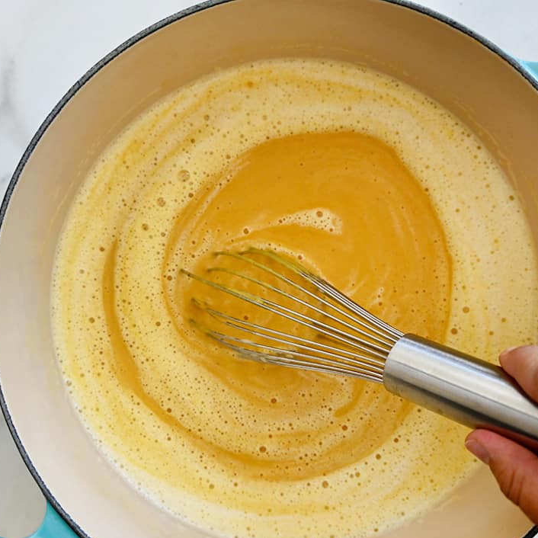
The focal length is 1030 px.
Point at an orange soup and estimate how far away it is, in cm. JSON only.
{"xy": [326, 216], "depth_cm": 47.9}
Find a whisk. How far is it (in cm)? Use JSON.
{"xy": [368, 350], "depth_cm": 42.1}
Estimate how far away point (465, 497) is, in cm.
46.7
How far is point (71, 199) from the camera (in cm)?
47.4
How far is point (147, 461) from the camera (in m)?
0.479
